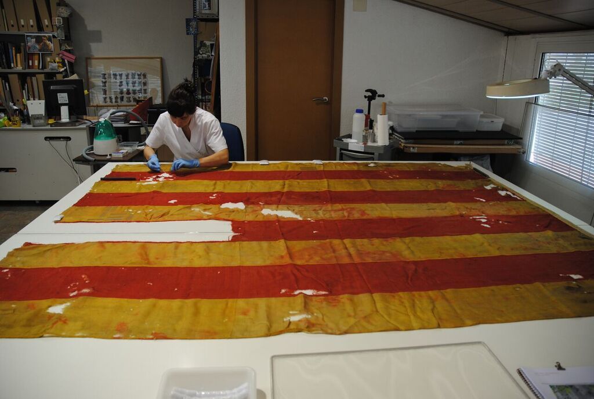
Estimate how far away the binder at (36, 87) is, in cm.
520.7
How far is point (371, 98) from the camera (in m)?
3.76
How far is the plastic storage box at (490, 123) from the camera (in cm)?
381.1
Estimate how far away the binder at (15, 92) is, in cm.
516.4
